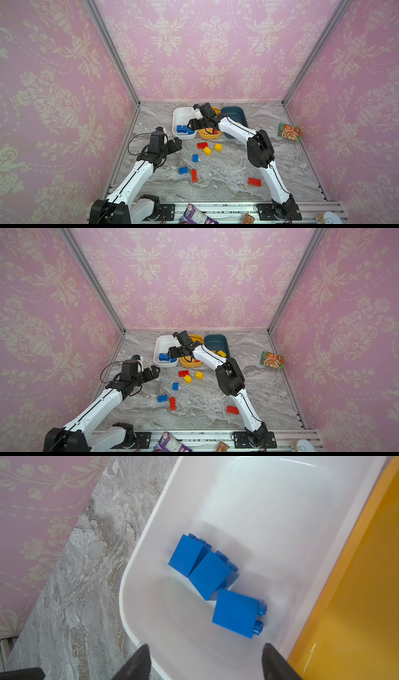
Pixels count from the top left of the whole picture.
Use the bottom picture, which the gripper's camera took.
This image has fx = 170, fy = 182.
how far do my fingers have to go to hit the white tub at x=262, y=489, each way Right: 7.0 centimetres; up: 6.5 centimetres; forward: 14.7 centimetres
